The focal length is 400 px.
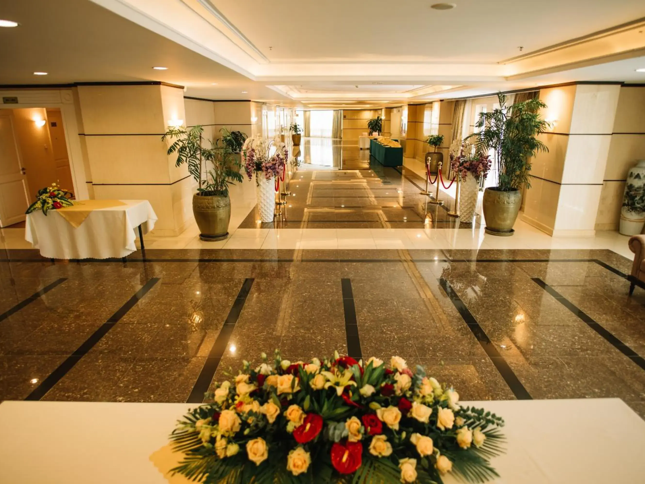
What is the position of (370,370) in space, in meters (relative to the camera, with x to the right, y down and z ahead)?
(0.17, 0.47, 1.46)

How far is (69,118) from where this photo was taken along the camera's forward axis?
697cm

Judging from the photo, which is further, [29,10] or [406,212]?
[406,212]

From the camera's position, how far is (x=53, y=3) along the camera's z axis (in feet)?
7.25

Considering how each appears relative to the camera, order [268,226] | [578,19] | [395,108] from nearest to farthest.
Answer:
[578,19] < [268,226] < [395,108]

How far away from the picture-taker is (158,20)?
10.2ft

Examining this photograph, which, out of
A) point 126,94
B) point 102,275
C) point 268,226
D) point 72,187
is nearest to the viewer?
point 102,275

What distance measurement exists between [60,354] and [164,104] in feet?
14.7

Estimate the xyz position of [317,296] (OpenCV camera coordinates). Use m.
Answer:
(-0.06, 0.65, 4.84)

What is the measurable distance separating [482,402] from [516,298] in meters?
3.50

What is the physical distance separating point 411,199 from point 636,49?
21.1 ft

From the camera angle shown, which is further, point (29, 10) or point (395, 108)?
point (395, 108)

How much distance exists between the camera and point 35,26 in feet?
8.94

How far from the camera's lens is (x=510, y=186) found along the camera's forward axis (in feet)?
23.8

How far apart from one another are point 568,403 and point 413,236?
18.1ft

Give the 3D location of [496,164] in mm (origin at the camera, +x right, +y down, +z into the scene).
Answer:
(3895, -1740, 8995)

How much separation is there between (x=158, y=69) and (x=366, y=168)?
12232mm

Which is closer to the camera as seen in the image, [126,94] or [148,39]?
[148,39]

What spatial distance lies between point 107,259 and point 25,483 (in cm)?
523

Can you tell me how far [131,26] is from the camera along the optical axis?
111 inches

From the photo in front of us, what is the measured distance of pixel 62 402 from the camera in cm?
181

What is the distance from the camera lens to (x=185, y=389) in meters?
3.24

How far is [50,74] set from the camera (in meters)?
5.54
